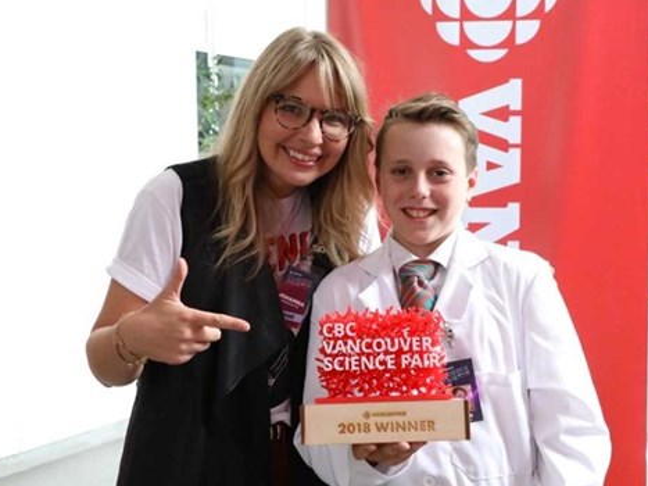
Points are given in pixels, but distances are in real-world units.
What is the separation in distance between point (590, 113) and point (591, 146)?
99 millimetres

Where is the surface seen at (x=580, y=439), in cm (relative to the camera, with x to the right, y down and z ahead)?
(47, 36, 151)

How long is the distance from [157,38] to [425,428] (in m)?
4.39

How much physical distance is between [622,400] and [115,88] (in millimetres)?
3570

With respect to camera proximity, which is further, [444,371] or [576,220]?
[576,220]

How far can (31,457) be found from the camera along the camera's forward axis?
15.5ft

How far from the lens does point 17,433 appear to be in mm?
4654

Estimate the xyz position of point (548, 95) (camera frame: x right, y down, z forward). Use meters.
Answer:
(0.68, -0.44, 2.48)

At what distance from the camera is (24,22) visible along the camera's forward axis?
14.9ft

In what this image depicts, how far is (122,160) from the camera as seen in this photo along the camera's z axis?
5091 mm

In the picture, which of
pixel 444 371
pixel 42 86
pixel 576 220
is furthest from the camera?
pixel 42 86

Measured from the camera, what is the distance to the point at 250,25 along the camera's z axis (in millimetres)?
7029

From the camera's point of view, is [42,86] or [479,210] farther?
[42,86]

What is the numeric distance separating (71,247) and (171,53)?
1422 millimetres

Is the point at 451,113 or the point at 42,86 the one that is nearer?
the point at 451,113

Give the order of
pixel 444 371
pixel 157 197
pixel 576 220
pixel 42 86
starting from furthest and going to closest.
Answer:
1. pixel 42 86
2. pixel 576 220
3. pixel 157 197
4. pixel 444 371

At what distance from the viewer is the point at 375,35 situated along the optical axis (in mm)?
2675

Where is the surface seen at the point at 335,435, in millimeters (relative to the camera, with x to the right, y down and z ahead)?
(19, 317, 1365)

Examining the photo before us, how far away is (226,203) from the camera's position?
1.77 metres

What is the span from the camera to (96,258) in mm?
4981

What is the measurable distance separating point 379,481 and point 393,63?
154 cm

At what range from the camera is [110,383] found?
1793 millimetres

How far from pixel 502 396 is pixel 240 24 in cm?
583
